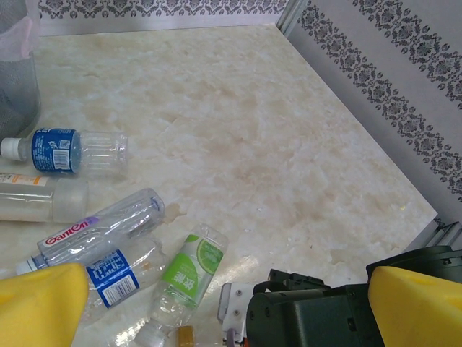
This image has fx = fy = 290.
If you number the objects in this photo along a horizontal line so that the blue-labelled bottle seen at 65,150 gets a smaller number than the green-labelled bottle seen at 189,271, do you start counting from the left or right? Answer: Left
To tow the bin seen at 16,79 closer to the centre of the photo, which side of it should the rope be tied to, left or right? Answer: Right
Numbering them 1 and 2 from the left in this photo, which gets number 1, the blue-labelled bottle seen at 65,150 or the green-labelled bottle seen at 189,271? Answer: The blue-labelled bottle
